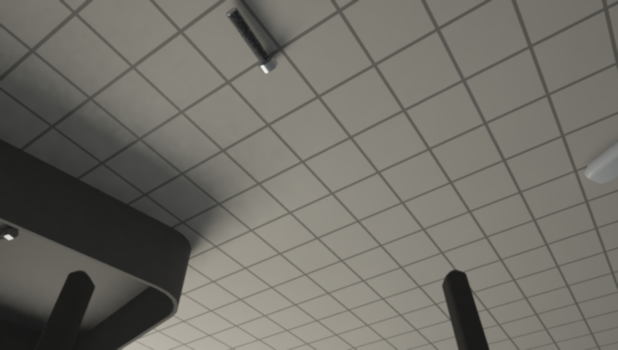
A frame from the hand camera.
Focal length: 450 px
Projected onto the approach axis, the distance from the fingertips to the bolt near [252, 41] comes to 5.1 inches.
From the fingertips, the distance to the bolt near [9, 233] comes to 10.8 inches.
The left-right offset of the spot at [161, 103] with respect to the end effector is 2.8 inches to the left.
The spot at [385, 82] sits 5.8 inches from the gripper's fingertips.
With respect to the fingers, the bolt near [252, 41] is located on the left.
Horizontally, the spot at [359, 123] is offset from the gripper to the right.
